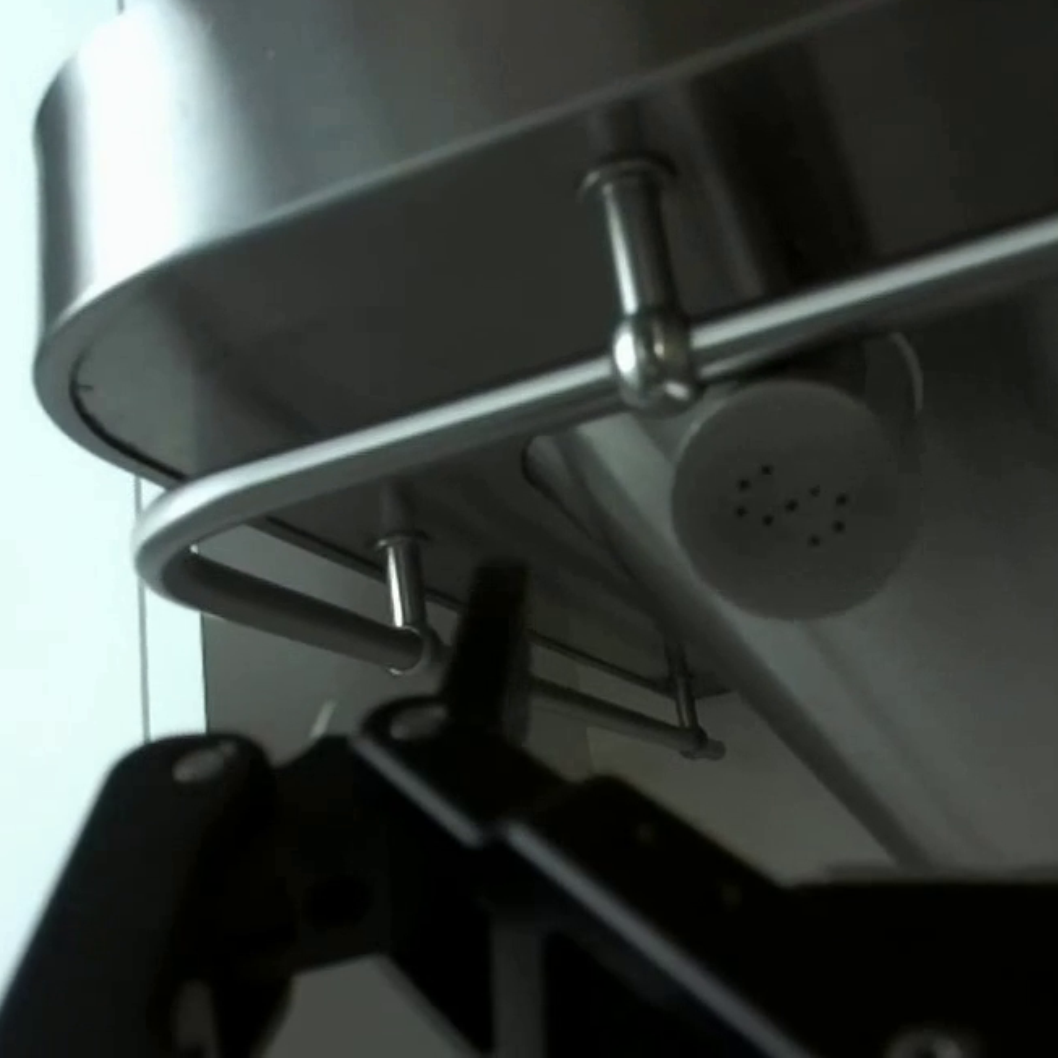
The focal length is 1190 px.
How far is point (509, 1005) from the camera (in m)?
0.098
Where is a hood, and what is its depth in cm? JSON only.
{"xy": [307, 133], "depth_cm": 17.4}
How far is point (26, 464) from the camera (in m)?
0.391
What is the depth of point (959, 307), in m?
0.158
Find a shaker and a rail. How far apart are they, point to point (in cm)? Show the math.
Shaker: at (793, 499), depth ≈ 17.0 cm
Rail: at (1032, 245), depth ≈ 15.3 cm
Offset in the image plane ≈ 4.4 cm
Depth offset = 17.0 - 15.3 = 1.7 cm
Straight-line distance = √(offset in the image plane² + depth offset²) = √(4.4² + 1.7²) = 4.7 cm
